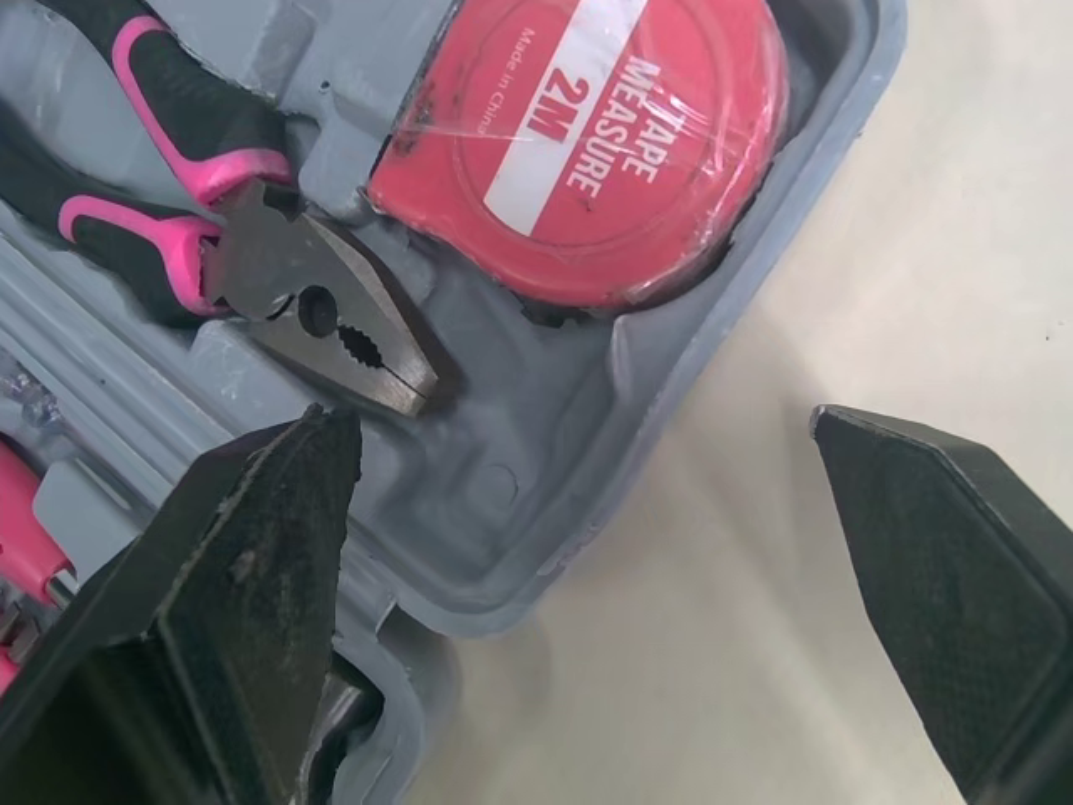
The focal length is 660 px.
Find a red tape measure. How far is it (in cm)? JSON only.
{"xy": [587, 151], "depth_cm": 8.6}
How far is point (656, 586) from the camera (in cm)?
10.9
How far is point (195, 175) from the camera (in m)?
0.110
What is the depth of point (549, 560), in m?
0.103
